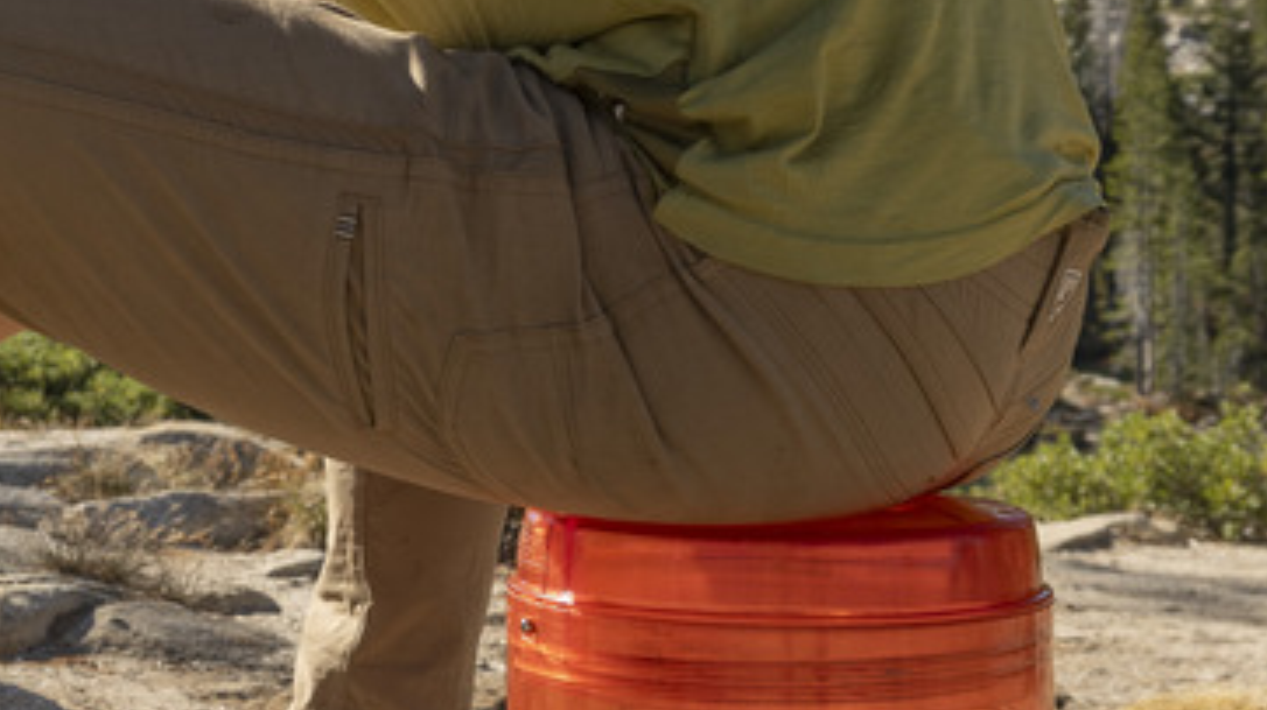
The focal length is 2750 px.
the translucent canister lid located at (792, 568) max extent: 22.0 centimeters
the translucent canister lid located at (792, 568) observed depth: 114.5 centimeters
